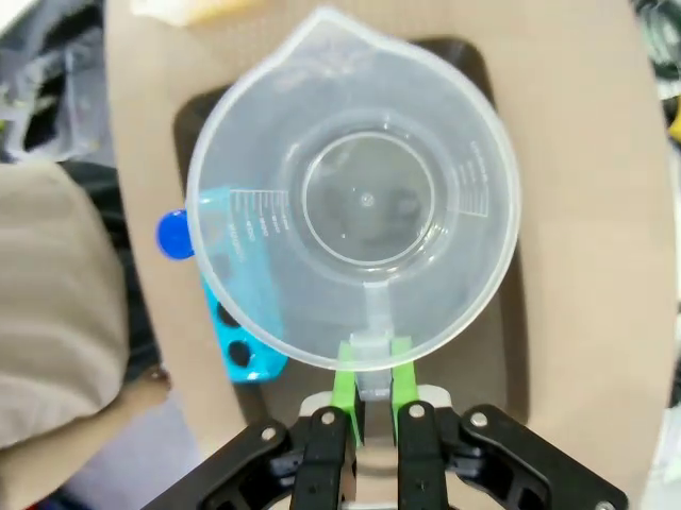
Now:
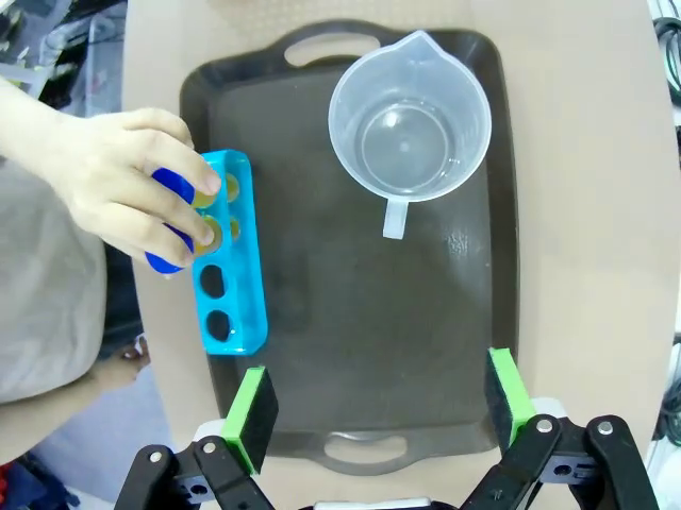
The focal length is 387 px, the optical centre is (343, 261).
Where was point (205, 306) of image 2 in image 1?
[225, 337]
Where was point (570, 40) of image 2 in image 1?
[552, 33]
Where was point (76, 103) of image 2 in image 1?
[62, 134]
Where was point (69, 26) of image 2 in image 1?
[45, 58]
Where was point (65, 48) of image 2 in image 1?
[44, 81]
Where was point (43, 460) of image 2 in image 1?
[73, 490]
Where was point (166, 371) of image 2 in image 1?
[192, 398]
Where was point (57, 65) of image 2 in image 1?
[38, 98]
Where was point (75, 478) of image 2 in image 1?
[106, 504]
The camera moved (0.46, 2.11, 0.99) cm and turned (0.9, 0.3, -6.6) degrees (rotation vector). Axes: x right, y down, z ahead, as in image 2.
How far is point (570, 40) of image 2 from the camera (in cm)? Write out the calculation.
Match in image 1: (552, 33)
Lens distortion: too large to triangulate
Depth by eye ≈ 28.4 cm
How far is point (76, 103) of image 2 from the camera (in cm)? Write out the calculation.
Match in image 1: (62, 134)
Lens distortion: too large to triangulate
Depth by eye ≈ 114.7 cm
